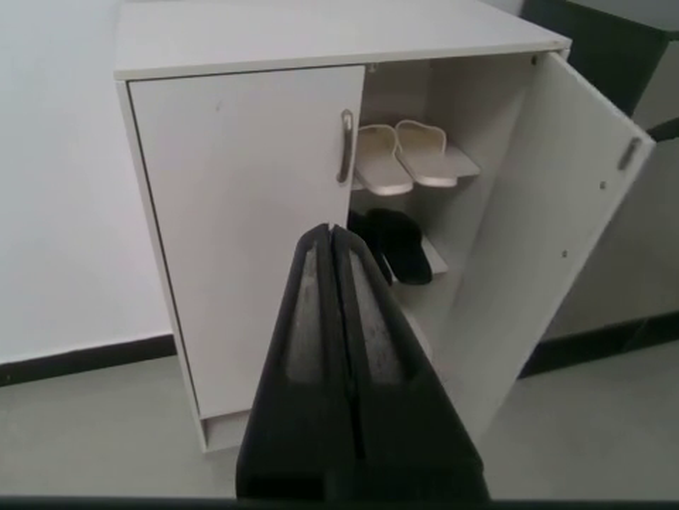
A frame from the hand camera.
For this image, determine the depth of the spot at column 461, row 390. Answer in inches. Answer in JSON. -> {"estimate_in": 32.7}
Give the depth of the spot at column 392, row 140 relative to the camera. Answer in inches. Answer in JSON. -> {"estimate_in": 26.4}
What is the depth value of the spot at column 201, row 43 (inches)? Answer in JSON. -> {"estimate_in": 17.1}
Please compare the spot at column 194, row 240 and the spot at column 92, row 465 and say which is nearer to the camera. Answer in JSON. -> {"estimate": "spot at column 194, row 240"}
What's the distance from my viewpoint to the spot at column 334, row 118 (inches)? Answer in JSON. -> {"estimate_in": 18.8}
